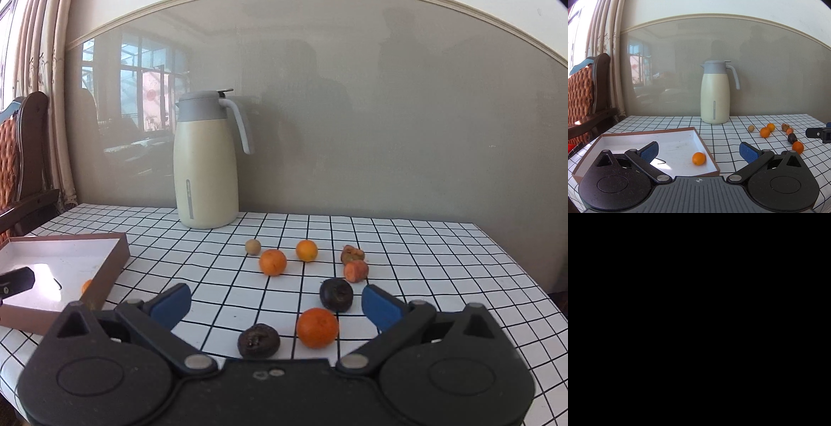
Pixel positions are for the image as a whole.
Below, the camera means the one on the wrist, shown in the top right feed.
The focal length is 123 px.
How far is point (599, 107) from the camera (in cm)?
50.6
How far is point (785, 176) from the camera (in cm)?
5.2
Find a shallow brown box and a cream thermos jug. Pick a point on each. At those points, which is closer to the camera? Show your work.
Shallow brown box: pixel (709, 155), depth ~ 25.6 cm
Cream thermos jug: pixel (715, 92), depth ~ 48.7 cm
Compare the depths: 25.6 < 48.7
Closer: shallow brown box
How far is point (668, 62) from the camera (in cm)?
59.5
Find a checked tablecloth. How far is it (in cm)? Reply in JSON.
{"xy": [732, 131], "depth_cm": 45.7}
